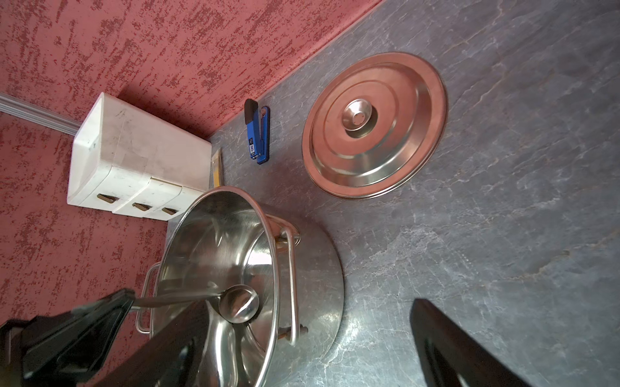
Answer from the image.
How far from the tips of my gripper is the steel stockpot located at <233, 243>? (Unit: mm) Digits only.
383
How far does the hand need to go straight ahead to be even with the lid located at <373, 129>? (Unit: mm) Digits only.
304
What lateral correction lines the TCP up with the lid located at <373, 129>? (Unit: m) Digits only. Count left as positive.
-0.109
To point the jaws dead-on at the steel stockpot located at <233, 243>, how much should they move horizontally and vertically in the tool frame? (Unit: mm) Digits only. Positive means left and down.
[151, 204]
